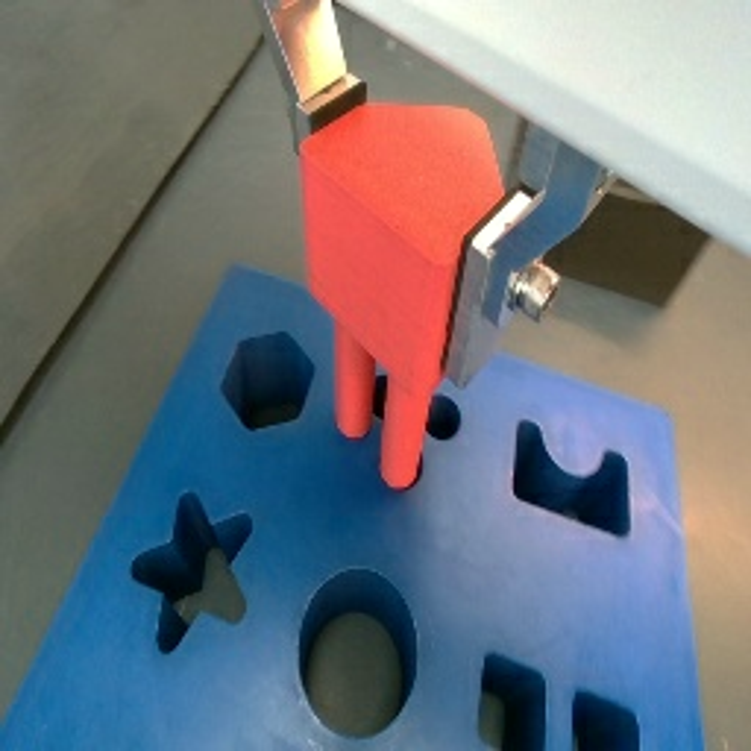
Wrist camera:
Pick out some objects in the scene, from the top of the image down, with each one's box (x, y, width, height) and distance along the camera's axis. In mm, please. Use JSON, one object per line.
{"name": "brown block", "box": [546, 194, 161, 111], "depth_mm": 300}
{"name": "blue board with holes", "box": [0, 270, 701, 481], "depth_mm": 185}

